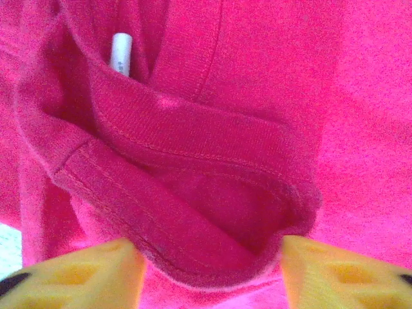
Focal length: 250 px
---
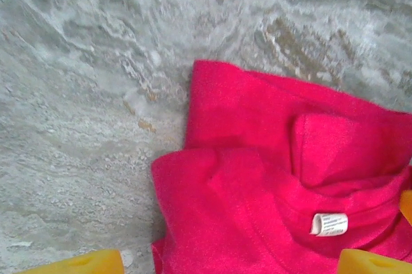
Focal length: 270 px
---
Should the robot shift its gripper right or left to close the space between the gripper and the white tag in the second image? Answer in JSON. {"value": "right"}
